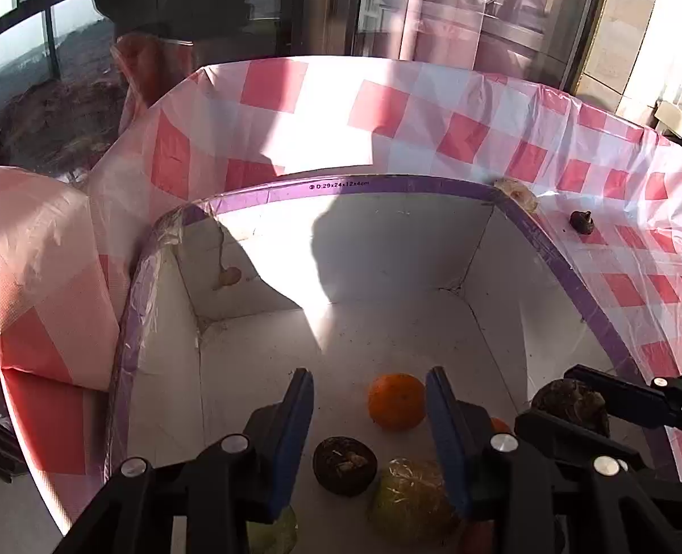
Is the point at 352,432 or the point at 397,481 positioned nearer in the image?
the point at 397,481

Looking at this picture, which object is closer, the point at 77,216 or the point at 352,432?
the point at 77,216

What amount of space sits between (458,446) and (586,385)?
8.7cm

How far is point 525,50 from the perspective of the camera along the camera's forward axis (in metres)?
0.544

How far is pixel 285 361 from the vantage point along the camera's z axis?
0.263m

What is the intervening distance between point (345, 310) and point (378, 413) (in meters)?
0.103

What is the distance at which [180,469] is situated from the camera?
0.071 m

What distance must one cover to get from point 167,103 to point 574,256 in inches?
18.25

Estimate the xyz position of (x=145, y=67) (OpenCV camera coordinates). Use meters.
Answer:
(-0.392, -0.411, 0.520)

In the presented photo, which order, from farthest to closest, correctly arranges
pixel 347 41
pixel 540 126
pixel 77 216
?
pixel 540 126 > pixel 347 41 > pixel 77 216

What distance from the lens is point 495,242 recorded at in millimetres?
254

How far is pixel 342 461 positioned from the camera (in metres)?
0.196

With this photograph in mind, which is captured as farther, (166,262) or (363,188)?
(363,188)

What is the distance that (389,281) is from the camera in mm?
298

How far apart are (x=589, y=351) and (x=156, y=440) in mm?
252

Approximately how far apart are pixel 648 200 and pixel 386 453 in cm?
63.1

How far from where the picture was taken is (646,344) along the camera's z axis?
11.22 inches

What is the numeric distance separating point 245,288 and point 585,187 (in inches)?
20.47

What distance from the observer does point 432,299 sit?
31.0 cm

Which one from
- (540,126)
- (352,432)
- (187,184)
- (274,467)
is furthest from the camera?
(540,126)

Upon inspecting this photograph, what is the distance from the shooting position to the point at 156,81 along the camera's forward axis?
21.48 inches

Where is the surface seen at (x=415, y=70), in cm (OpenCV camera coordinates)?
(7.3, -21.7, 31.3)

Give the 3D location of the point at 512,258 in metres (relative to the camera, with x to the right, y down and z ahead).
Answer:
(0.127, -0.015, 0.238)
